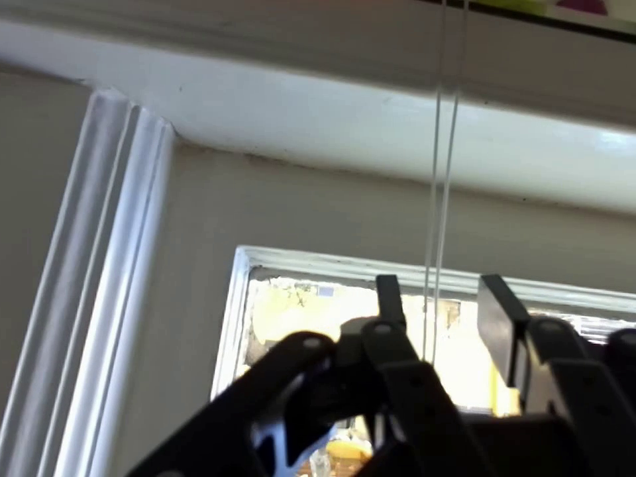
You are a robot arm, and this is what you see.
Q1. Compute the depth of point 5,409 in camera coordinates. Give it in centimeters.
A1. Approx. 19.1 centimeters

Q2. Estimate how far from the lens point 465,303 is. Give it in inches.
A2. Approx. 11.3 inches

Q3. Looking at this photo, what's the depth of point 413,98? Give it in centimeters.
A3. Approx. 19.4 centimeters

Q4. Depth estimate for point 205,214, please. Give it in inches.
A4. Approx. 9.9 inches

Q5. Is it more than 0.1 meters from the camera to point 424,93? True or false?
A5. True

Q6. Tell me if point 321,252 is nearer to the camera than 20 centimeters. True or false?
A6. False

